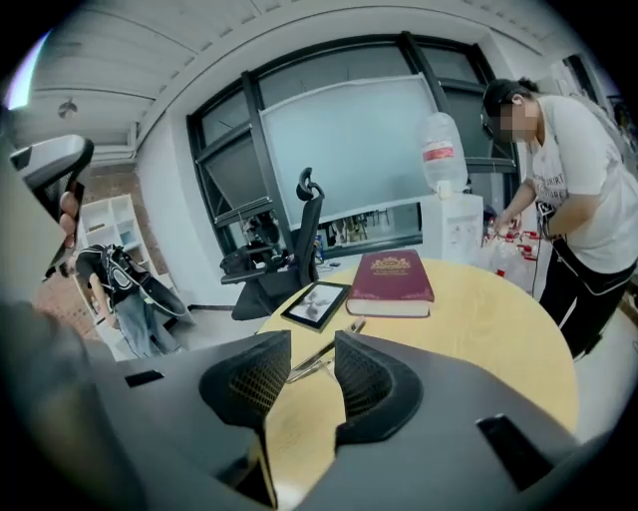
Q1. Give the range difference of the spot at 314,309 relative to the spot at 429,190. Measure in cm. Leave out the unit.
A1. -79.0

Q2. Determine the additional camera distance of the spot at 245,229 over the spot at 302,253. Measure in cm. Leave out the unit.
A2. 86.2

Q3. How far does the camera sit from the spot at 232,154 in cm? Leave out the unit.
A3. 133.0

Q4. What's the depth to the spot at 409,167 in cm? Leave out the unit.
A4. 108.2

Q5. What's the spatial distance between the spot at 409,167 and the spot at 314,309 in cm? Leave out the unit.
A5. 142.7

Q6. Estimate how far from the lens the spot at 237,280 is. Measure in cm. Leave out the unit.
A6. 63.3

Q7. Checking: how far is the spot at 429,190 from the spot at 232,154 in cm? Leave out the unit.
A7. 200.2

